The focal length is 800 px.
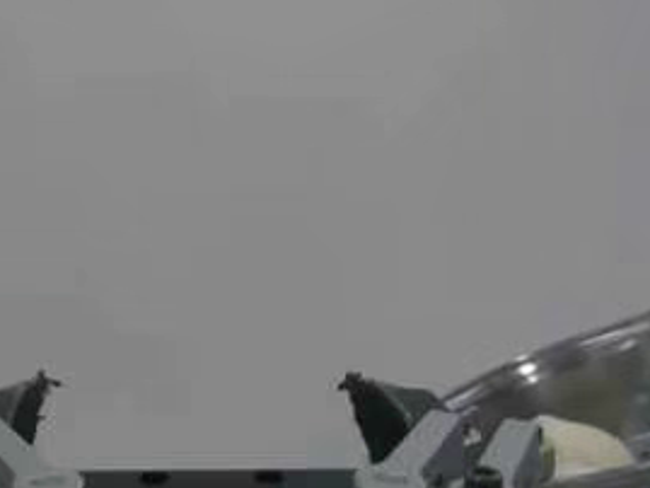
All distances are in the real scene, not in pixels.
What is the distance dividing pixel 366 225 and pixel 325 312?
87mm

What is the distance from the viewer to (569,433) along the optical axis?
0.494 m

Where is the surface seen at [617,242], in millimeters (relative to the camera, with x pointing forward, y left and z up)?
(804, -262, 3)

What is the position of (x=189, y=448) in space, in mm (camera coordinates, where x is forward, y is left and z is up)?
(661, 114, -170)

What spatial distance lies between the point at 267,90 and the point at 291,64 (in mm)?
34

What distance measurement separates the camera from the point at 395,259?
736 millimetres

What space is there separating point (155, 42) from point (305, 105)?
0.146 metres

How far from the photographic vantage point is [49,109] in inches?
25.67

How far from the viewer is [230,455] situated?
0.671 meters

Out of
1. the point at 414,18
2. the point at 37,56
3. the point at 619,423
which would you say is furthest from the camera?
the point at 414,18

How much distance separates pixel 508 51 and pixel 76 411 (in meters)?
0.519

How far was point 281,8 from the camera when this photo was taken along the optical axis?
728mm

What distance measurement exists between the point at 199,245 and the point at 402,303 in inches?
7.37

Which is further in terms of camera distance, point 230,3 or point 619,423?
point 230,3

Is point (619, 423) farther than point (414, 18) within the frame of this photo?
No

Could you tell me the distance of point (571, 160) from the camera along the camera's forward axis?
80.3 centimetres

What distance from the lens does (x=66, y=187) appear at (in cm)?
65.1

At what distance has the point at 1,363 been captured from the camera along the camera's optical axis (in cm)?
62.2

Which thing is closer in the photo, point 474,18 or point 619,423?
point 619,423

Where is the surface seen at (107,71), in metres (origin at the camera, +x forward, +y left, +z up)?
(0.671, 0.190, 0.152)

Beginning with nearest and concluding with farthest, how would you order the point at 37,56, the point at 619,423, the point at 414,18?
1. the point at 619,423
2. the point at 37,56
3. the point at 414,18

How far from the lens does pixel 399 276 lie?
735mm

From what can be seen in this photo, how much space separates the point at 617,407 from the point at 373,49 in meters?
0.372
